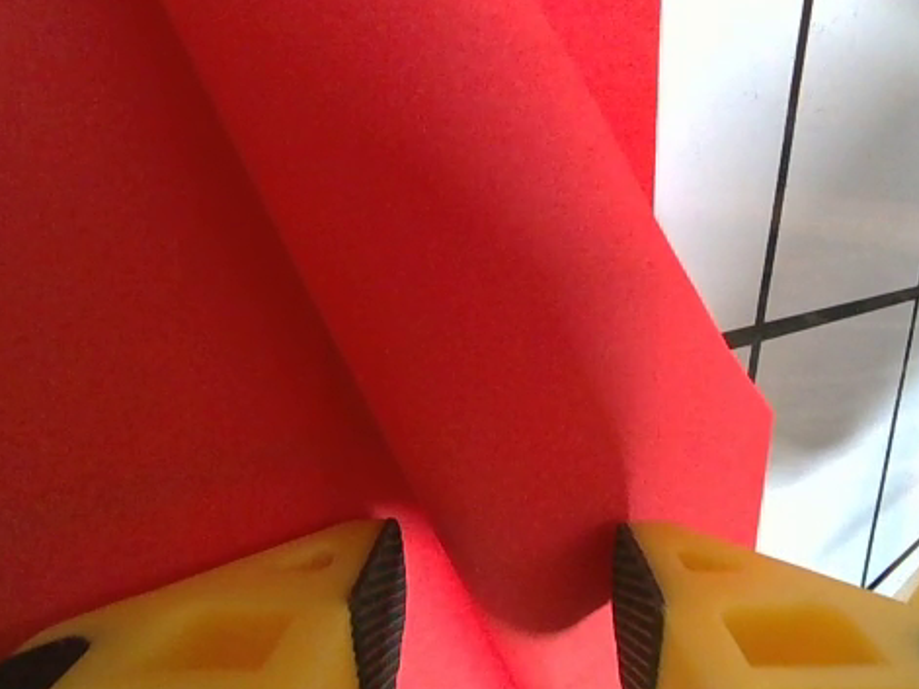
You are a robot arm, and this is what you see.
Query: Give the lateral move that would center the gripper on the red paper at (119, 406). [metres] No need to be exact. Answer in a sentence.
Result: With respect to the gripper tips, the lateral displacement of the red paper at (119, 406) is 0.03 metres left.
